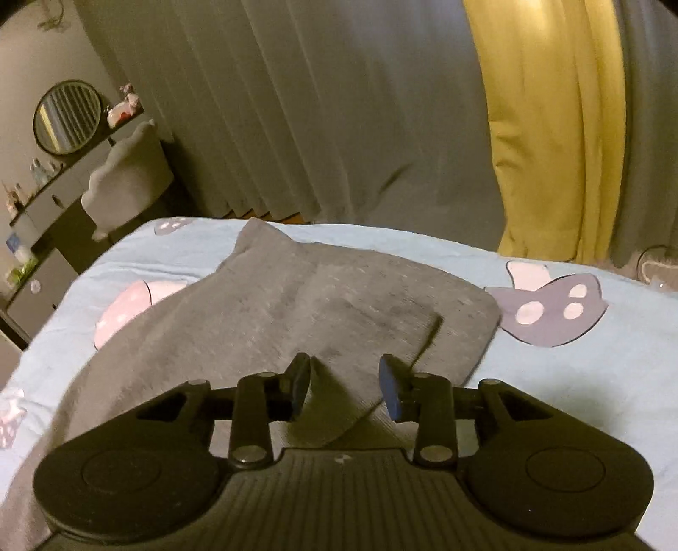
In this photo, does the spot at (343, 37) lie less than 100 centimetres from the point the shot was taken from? Yes
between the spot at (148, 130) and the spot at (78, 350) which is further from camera spot at (148, 130)
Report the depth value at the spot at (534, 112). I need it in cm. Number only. 41.6
